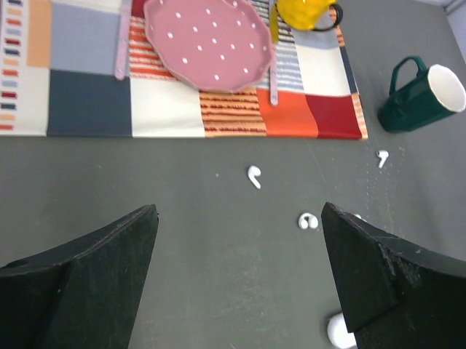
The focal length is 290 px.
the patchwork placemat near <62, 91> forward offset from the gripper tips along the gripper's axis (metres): 0.214
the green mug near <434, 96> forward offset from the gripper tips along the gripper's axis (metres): 0.287
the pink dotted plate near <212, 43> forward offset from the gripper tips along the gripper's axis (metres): 0.348
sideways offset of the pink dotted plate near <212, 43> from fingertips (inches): left 1.6
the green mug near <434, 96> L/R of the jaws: right
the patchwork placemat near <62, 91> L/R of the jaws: left
